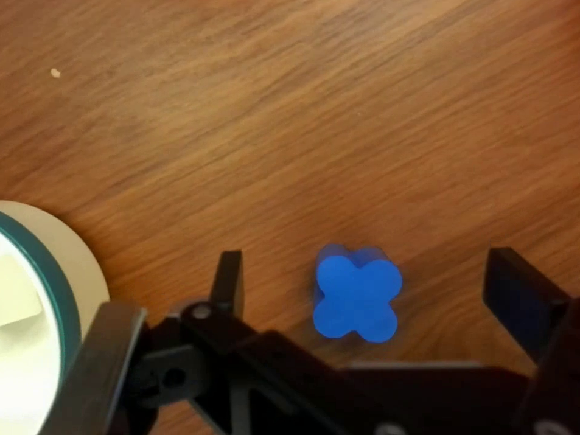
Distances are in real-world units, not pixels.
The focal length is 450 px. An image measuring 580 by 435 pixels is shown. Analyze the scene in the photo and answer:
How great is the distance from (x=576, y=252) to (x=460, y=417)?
0.187 m

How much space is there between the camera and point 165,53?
237 mm

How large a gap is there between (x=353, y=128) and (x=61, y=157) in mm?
160

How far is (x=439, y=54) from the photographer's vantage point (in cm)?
22.6

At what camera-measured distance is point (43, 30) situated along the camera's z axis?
241 millimetres

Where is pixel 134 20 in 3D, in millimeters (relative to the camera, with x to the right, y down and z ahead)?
(-83, -105, 237)

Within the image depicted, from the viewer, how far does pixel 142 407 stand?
109 mm

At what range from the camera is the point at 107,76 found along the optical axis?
0.240 metres

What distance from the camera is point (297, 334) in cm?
24.4

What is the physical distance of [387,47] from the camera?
0.748 ft

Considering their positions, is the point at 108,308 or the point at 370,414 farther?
the point at 108,308

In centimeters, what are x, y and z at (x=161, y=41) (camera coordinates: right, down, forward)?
(-6.8, -9.4, 23.7)

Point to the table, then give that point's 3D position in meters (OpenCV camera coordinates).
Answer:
(237, 137), at (-0.028, -0.042, 0.238)

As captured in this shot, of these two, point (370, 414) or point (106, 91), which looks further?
point (106, 91)

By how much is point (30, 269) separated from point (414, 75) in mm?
199

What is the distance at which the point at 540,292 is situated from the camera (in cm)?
13.0

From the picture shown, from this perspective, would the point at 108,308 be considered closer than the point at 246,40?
Yes

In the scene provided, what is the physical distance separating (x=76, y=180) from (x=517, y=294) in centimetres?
22.1
